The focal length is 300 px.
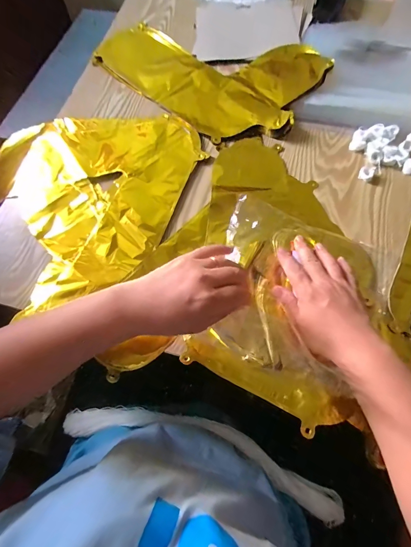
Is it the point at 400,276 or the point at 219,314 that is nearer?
the point at 219,314

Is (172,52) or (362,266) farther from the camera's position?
(172,52)

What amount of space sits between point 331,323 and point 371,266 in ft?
0.448

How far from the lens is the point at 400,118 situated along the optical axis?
48.1 cm

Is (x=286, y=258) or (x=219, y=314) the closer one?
(x=219, y=314)

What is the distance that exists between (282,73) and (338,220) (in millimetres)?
295

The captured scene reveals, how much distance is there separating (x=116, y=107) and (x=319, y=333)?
1.703ft

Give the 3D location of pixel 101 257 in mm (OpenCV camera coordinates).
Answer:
(-147, -22, 423)

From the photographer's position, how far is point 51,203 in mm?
466

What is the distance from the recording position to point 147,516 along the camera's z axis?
216 mm

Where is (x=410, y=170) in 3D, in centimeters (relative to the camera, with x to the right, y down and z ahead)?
(30.7, -15.4, 44.6)

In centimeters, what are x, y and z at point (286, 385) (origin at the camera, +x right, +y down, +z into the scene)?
(9.3, 12.9, 34.5)

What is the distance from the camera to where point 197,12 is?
648 mm

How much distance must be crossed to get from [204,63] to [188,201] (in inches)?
12.67

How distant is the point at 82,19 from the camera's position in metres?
0.707

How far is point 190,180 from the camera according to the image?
46.9 centimetres

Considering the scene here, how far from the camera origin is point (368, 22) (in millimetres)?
591

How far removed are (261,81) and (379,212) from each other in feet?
1.017

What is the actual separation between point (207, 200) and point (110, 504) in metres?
0.377

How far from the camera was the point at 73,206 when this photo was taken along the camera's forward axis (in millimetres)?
460

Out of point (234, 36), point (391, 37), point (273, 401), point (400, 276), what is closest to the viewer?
point (273, 401)

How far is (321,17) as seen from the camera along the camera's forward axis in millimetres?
601

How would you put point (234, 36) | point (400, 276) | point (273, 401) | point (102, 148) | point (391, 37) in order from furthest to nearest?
point (234, 36), point (391, 37), point (102, 148), point (400, 276), point (273, 401)
